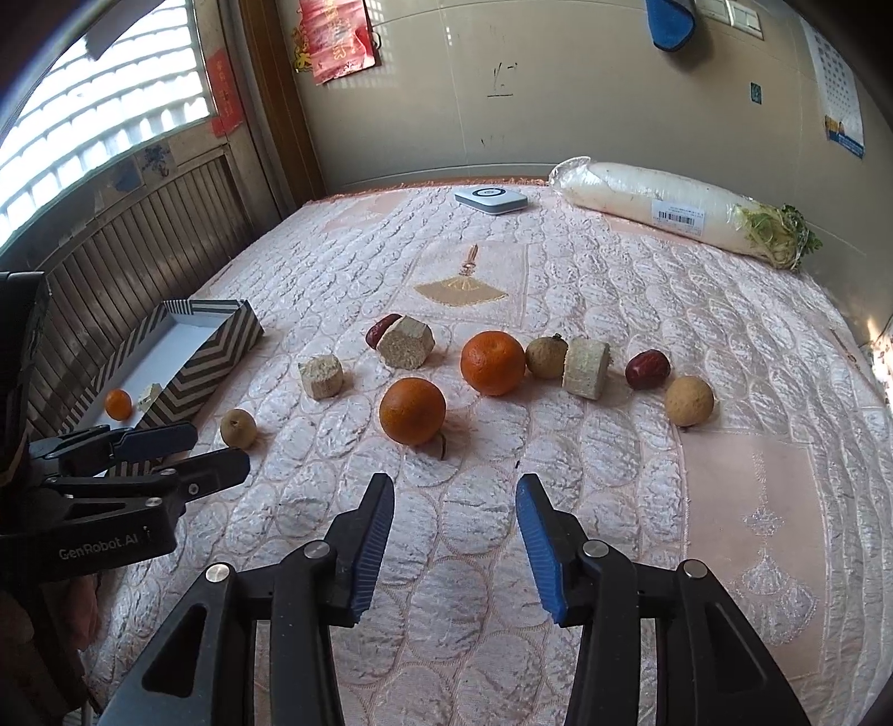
Prompt: Putting the brown round fruit at pixel (x=237, y=424) into the spot the orange at pixel (x=494, y=361) currently occupies means moving it which way in the image, right or left?
Response: Right

Prompt: If I'm facing the camera, should I look to my left or right of the brown round fruit at pixel (x=237, y=424) to find the orange at pixel (x=494, y=361)?
Response: Left

Prompt: Using clock directions with 12 straight ahead, is the quilted bed cover at pixel (x=692, y=303) nearer 9 o'clock or 3 o'clock for someone in front of the camera facing it?
Response: 9 o'clock

